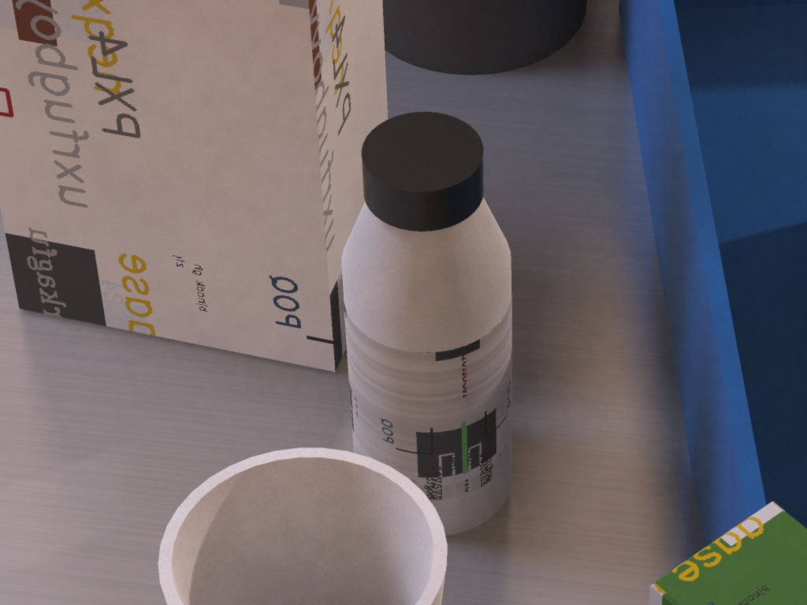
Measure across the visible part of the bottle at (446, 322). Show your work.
True size ≈ 4.3 cm
Edge pixels: (345, 324), (511, 322)
Apparent size = √((511 − 345)² + (324 − 322)²) = 166 px
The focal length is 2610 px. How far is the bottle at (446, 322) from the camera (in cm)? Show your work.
Distance from the camera = focal length × true size ÷ apparent size = 2610 × 4.3 ÷ 166 = 67.6 cm
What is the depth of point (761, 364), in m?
0.747
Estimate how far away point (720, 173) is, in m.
0.806
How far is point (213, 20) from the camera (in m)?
0.673
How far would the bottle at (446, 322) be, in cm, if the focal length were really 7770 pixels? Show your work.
Distance from the camera = focal length × true size ÷ apparent size = 7770 × 4.3 ÷ 166 = 201.3 cm
